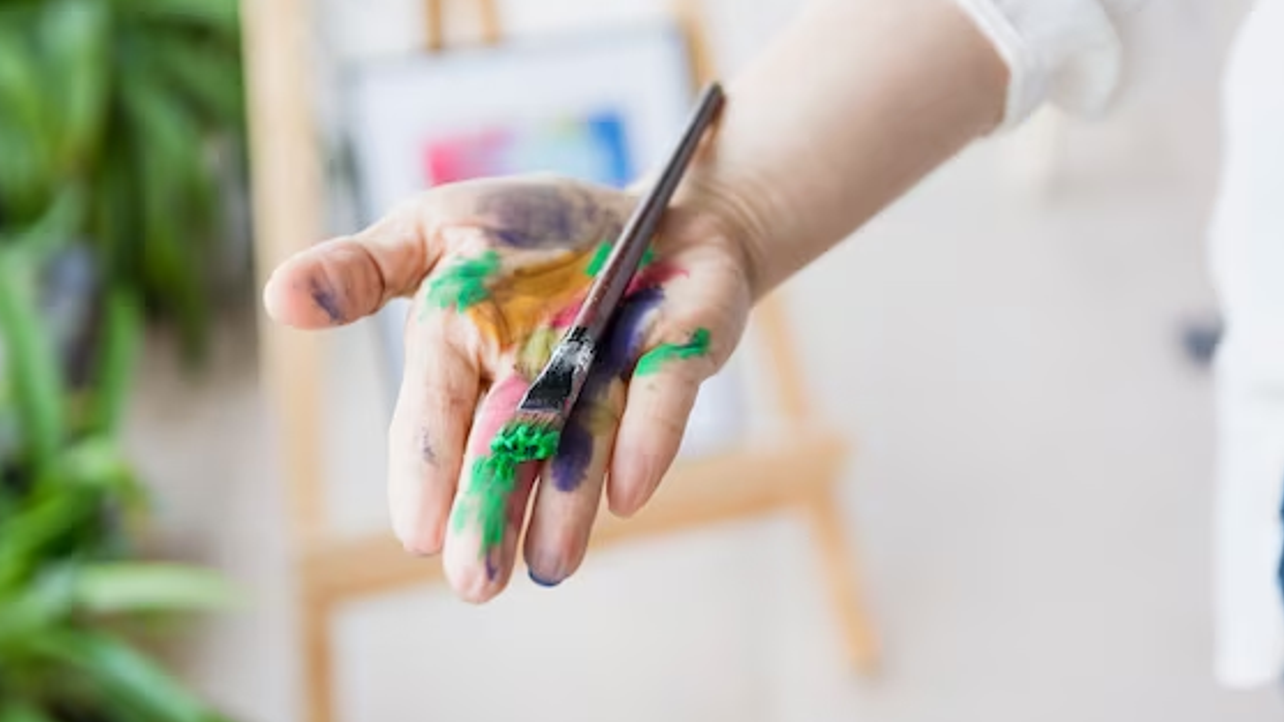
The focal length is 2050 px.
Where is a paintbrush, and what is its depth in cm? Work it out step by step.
Pixel: (602, 305)
Edge pixels: (515, 457), (718, 84)
Apparent size = sqrt((718 - 515)^2 + (457 - 84)^2) = 425 px
Real size ≈ 14.0 cm
Distance = focal length * real size / apparent size = 2050 * 14.0 / 425 = 67.5 cm
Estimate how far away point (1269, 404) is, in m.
0.786
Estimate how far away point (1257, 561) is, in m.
0.830
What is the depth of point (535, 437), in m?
0.645
